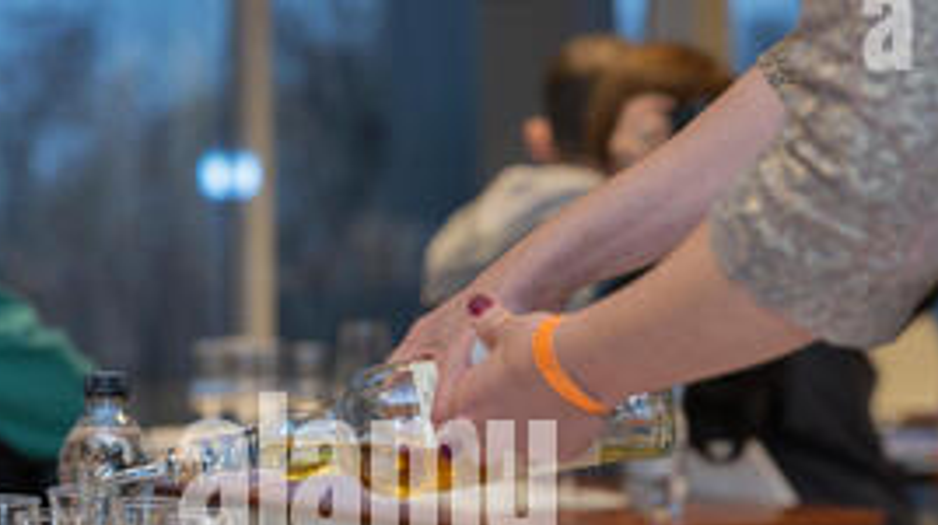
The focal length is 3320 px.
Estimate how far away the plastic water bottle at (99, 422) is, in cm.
246.1
